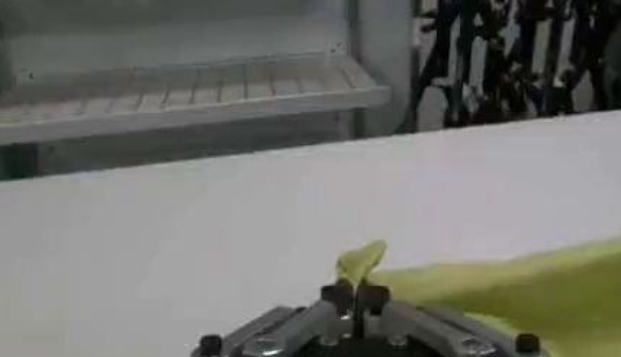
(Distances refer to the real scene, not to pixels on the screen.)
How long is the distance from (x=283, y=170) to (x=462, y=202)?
19.4 cm

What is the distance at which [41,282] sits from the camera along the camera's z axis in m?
0.370

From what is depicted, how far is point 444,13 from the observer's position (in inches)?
47.60

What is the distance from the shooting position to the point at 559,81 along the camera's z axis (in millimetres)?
1308

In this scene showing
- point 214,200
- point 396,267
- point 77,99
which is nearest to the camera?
point 396,267

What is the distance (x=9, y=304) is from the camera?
13.68 inches

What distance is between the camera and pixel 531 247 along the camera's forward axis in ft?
1.212

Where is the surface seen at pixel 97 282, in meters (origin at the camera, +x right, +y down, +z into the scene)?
(-0.160, 0.078, 0.366)

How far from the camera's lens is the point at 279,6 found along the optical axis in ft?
4.237

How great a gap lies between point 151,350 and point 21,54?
1207 mm

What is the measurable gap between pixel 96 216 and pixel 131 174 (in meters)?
0.089

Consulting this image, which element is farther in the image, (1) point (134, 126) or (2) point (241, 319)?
(1) point (134, 126)

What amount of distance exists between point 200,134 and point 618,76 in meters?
1.219

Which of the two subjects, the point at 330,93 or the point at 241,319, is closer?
the point at 241,319

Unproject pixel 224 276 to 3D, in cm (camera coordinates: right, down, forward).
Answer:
(-6.5, 7.4, 36.3)

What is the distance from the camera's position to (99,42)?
1.252 meters

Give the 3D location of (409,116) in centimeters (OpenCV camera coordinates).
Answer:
(19.9, -12.3, 95.2)

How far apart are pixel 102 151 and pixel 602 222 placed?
1240 millimetres

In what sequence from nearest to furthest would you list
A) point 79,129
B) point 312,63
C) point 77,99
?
point 79,129
point 77,99
point 312,63

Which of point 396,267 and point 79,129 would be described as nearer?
point 396,267

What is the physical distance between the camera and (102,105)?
3.376 ft

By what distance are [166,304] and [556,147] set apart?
45.5 cm

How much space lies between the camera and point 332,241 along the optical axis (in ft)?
1.295
